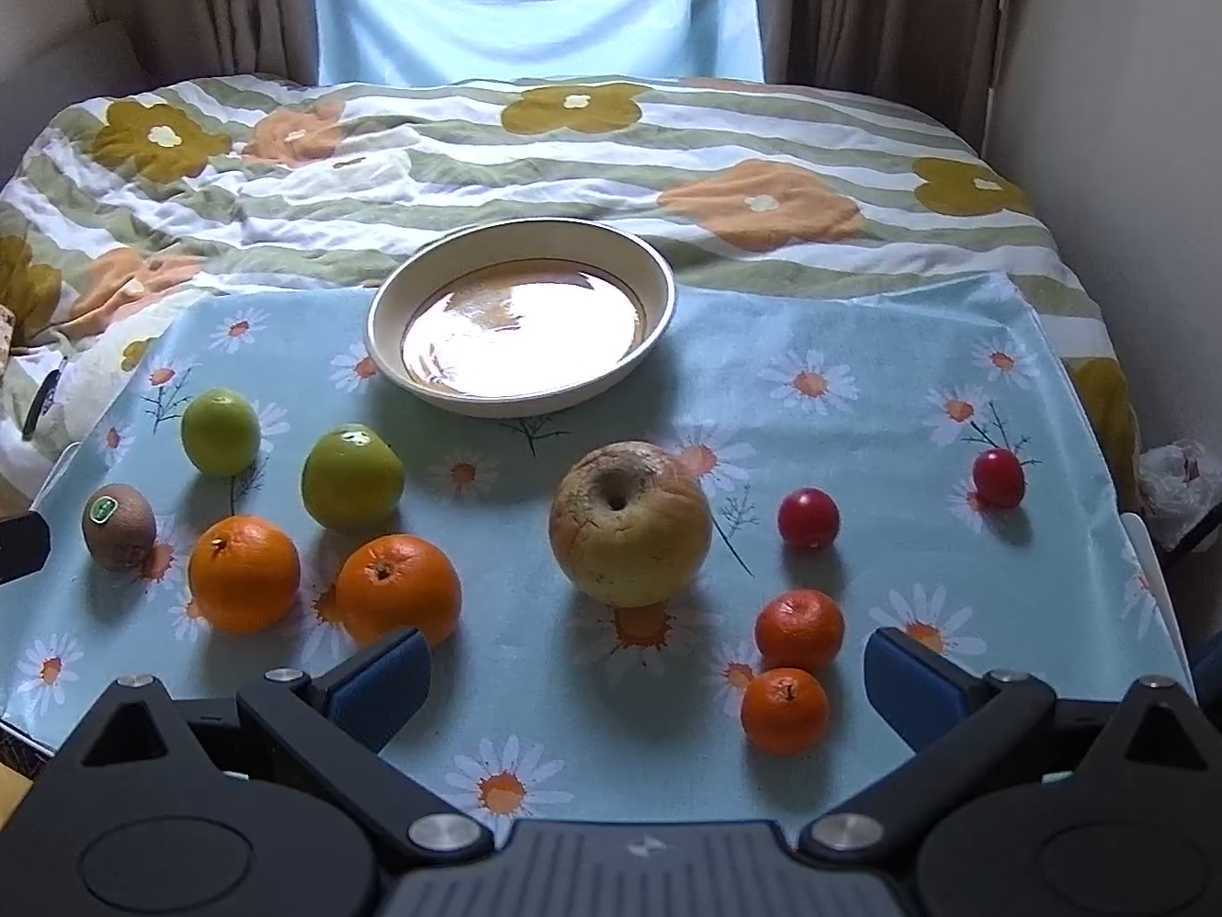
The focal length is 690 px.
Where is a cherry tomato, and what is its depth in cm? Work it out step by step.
Location: (809, 514)
Edges: (777, 518), (839, 518)
Size in pixels = 839 - 777 = 62 px
Actual size: about 3.0 cm
Distance from the camera = focal length * actual size / size in pixels = 690 * 3.0 / 62 = 33.4 cm
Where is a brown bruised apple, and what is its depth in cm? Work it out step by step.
Location: (631, 517)
Edges: (597, 449), (661, 601)
Size in pixels = sqrt((661 - 597)^2 + (601 - 449)^2) = 165 px
Actual size: about 7.2 cm
Distance from the camera = focal length * actual size / size in pixels = 690 * 7.2 / 165 = 30.1 cm
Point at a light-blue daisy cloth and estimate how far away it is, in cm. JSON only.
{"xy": [565, 704], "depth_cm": 28.8}
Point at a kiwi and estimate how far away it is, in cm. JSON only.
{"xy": [116, 514], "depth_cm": 30.9}
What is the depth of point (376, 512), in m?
0.330
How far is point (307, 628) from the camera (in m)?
0.310
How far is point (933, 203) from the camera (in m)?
0.939
